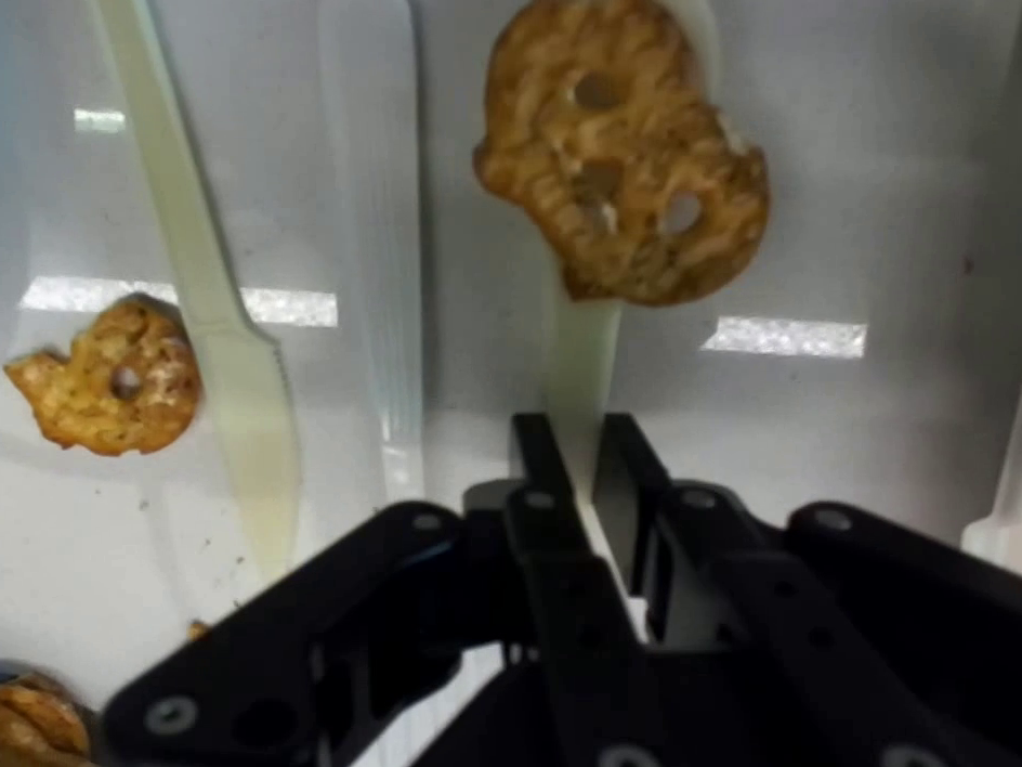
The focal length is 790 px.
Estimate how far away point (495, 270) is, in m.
0.164
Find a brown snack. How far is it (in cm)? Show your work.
Location: (610, 153)
Edge pixels: (525, 210), (701, 95)
Size in pixels = √((701 − 525)² + (210 − 95)²) = 210 px
Real size ≈ 3.4 cm
Distance = focal length × real size ÷ size in pixels = 790 × 3.4 ÷ 210 = 12.8 cm
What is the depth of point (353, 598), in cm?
10.2
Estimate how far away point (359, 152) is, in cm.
15.5
